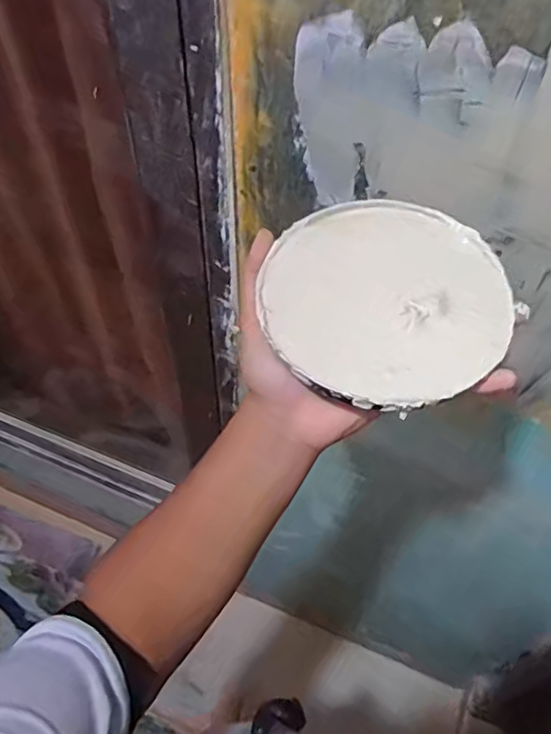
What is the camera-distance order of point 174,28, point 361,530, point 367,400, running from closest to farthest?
point 367,400 → point 174,28 → point 361,530

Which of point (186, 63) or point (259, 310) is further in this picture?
point (186, 63)

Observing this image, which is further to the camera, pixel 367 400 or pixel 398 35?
pixel 398 35

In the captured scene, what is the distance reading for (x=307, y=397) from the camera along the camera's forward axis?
0.338 m

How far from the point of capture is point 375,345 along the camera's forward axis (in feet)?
1.083

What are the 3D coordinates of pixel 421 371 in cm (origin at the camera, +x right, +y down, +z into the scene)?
(8.2, 0.2, 31.9)

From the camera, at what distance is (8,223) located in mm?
1354

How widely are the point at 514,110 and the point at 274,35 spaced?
18.0cm

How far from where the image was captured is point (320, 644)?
4.553 feet

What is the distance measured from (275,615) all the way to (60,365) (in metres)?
0.963

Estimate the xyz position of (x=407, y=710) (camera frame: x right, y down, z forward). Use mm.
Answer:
(298, 780, 1315)

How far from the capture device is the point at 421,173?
0.449 m

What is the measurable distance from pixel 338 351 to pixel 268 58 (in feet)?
0.825

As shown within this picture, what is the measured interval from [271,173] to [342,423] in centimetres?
26.7

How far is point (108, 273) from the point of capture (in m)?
1.464

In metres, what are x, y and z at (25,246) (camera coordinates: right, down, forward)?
(-0.641, -0.308, 1.434)

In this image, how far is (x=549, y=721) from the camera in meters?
1.088

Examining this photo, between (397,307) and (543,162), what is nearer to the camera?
(397,307)

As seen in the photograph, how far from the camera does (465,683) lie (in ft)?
4.210

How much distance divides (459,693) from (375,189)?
1.236 metres

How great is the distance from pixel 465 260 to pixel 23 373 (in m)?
1.627

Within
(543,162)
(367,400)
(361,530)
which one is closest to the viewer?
(367,400)

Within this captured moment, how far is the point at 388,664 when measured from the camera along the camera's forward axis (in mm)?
1352
